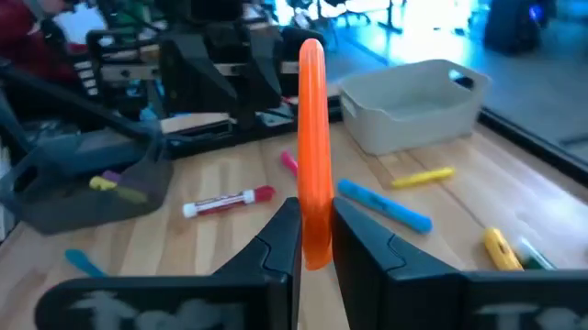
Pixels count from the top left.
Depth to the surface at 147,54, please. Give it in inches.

8.7 inches

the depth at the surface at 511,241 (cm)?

29.7 centimetres

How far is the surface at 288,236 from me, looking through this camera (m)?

0.074 metres

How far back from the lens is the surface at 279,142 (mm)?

520 millimetres

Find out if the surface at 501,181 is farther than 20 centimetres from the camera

yes

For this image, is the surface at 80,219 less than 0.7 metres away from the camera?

yes

